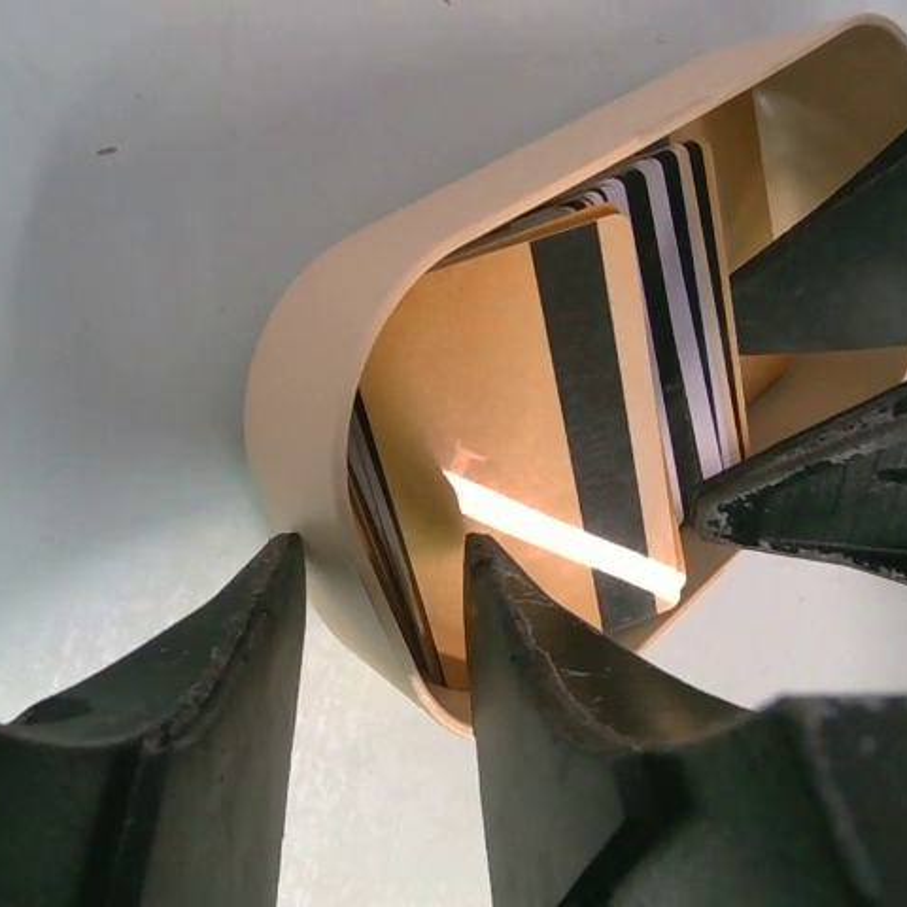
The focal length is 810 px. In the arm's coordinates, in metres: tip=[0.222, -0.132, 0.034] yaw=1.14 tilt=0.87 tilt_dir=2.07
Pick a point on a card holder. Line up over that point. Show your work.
Card holder: at (796, 102)
Going straight down, the gripper lands at: (383, 553)
Gap right in the picture ≈ 0.138 m
Gap up in the picture ≈ 0.093 m
Picture right, in the arm's axes = (cos(yaw), sin(yaw)) = (cos(1.14), sin(1.14)) = (0.418, 0.909)
Picture up, in the arm's axes = (-sin(yaw), cos(yaw)) = (-0.909, 0.418)
Move = gap right × picture right + gap up × picture up = 0.138 × (0.418, 0.909) + 0.093 × (-0.909, 0.418) = (-0.027, 0.164) m
Target = tip + move = (0.222, -0.132) + (-0.027, 0.164) = (0.195, 0.032) m
Length of the move = √((-0.027)² + 0.164²) = 0.166 m
Lined up to begin with (within 0.02 m)? 0.166 ≥ 0.02, so no
